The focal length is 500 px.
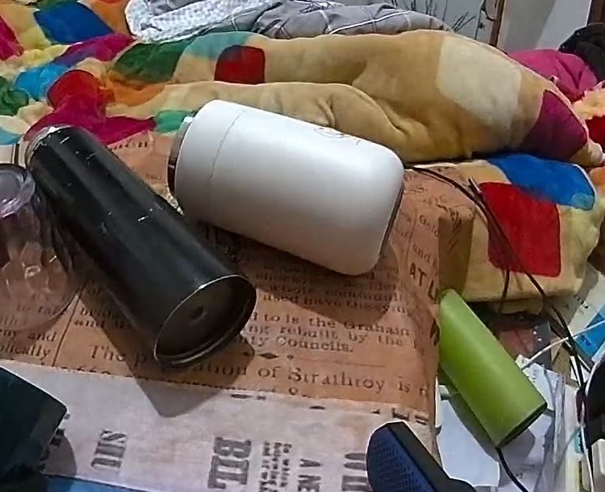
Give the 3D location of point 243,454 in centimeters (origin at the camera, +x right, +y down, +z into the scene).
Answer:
(-2.6, 10.3, 23.2)

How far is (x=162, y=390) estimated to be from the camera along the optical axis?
0.251m

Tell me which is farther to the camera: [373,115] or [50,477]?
[373,115]

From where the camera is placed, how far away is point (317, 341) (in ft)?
0.948

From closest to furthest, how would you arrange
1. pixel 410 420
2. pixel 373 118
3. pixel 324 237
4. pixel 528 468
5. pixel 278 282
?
1. pixel 410 420
2. pixel 324 237
3. pixel 278 282
4. pixel 528 468
5. pixel 373 118

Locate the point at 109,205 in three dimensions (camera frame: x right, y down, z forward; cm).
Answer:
(-10.7, -2.4, 26.4)

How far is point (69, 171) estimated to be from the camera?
0.287 meters

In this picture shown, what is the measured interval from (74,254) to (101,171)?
0.061 meters

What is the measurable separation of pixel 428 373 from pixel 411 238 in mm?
136

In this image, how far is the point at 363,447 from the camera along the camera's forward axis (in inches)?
9.54

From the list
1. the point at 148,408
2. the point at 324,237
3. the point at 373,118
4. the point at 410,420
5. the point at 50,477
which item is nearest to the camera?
the point at 50,477

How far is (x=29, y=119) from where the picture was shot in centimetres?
66.3

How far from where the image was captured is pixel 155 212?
0.863ft

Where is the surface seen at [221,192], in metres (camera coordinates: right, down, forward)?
(-0.049, -0.033, 0.299)

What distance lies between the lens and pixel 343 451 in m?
0.240

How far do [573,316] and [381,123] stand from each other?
0.379m

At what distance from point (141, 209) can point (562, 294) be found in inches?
20.79

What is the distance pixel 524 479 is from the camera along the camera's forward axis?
0.422 meters

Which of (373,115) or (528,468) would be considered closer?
(528,468)

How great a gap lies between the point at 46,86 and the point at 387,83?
21.22 inches

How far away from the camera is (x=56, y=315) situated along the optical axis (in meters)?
0.275

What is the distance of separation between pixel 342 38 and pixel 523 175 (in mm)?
318

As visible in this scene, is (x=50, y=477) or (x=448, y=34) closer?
(x=50, y=477)
